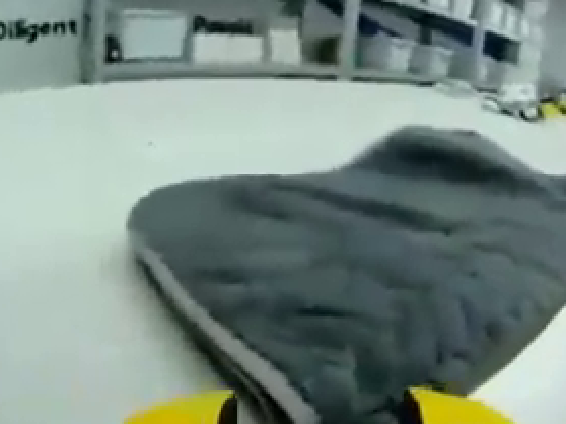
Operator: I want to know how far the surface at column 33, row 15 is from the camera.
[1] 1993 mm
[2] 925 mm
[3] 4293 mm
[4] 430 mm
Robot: 1
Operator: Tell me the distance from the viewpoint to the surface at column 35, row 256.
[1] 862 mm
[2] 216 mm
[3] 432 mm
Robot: 2
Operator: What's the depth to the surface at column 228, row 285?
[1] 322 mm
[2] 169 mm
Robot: 2
